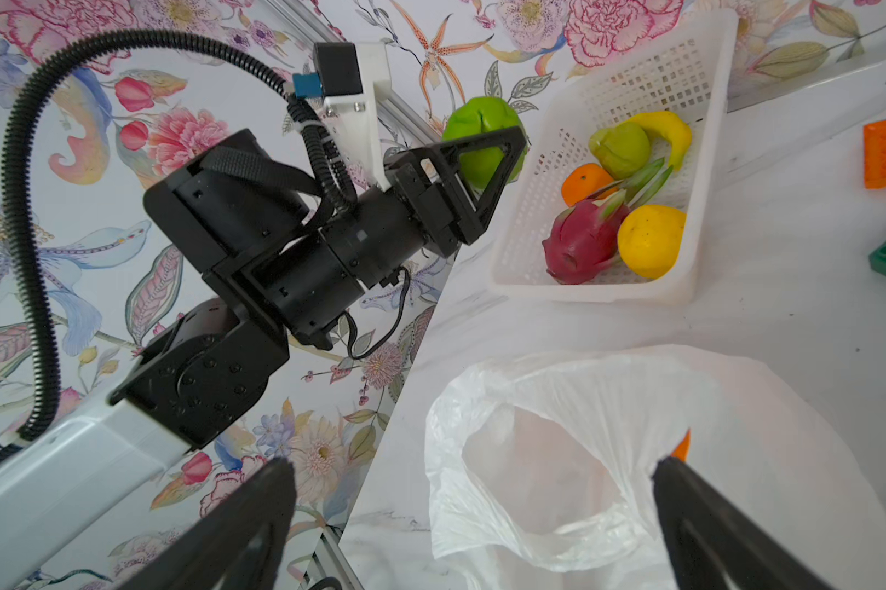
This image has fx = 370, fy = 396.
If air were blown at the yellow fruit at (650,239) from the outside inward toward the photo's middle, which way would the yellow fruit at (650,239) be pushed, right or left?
Left
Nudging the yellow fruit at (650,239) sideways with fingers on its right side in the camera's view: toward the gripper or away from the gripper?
Toward the gripper
